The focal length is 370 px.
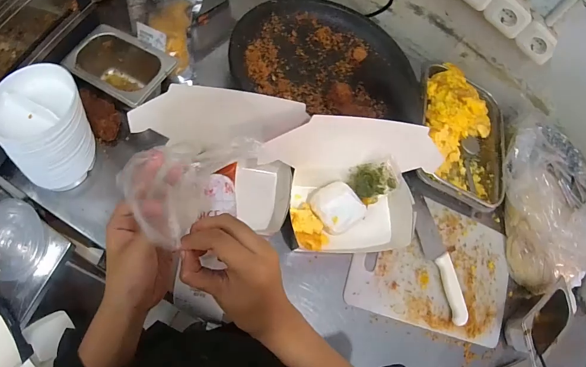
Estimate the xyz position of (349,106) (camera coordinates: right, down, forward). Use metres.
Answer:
(0.099, -0.132, 0.615)

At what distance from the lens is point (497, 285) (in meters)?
0.643

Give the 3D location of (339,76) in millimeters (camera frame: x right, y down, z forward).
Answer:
(93, -202, 672)

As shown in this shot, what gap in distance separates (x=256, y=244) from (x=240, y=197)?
0.300 meters

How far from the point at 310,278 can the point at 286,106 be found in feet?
0.871

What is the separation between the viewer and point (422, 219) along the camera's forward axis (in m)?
0.637

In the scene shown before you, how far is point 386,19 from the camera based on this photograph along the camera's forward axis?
757 millimetres

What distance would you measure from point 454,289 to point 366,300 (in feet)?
0.565

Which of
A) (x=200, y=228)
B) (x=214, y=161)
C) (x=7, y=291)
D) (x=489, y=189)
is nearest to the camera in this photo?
(x=200, y=228)

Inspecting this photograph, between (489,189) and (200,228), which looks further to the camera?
(489,189)

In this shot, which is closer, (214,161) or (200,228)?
(200,228)

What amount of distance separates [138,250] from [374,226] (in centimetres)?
42.0

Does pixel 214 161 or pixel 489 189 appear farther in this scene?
pixel 489 189

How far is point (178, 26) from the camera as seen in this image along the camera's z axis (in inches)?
20.53

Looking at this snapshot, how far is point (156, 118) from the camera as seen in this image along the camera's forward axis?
18.79 inches

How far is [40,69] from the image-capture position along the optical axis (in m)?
0.398

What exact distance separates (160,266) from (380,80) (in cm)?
56.2

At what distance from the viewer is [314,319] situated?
1.755 feet

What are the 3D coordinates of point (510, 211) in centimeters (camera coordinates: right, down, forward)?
(46.0, 4.1, 66.3)

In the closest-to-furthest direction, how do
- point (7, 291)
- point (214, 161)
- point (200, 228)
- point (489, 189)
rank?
1. point (200, 228)
2. point (214, 161)
3. point (7, 291)
4. point (489, 189)

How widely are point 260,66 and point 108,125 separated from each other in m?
0.278

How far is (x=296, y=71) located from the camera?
0.651 meters

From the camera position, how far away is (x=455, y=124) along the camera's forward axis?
630 millimetres
